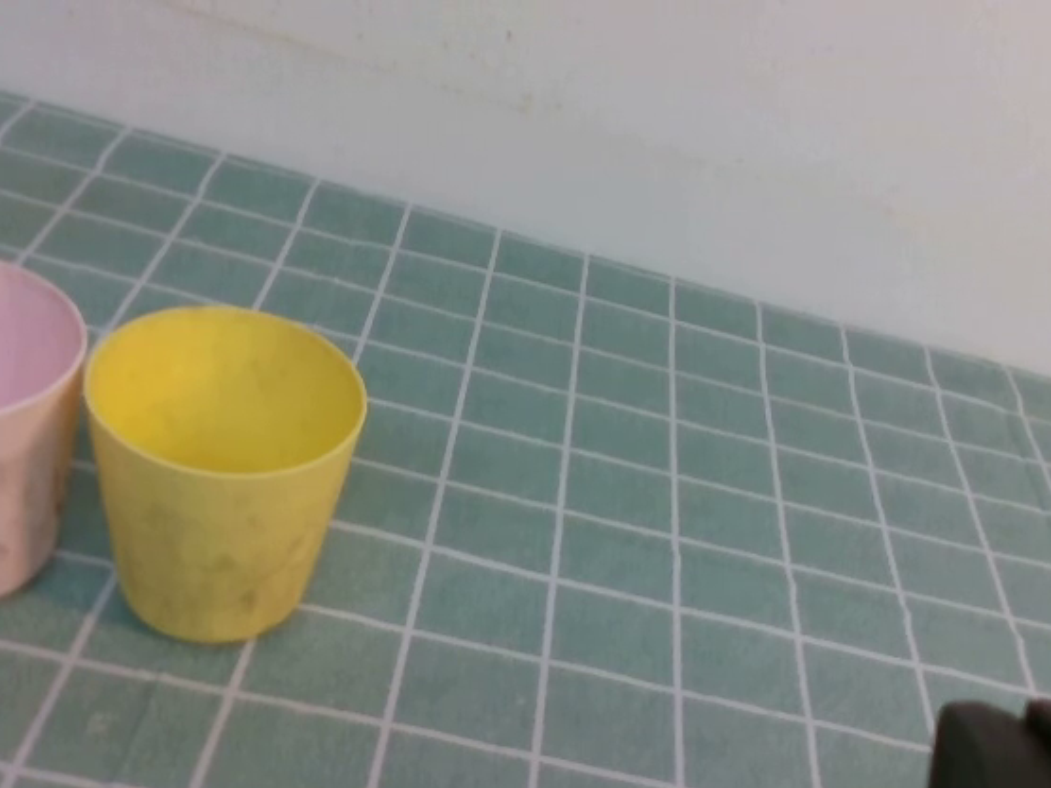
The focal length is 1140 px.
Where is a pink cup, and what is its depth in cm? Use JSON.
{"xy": [6, 456], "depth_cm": 30.3}
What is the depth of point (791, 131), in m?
0.525
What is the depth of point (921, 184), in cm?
53.7
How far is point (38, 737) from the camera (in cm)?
31.1
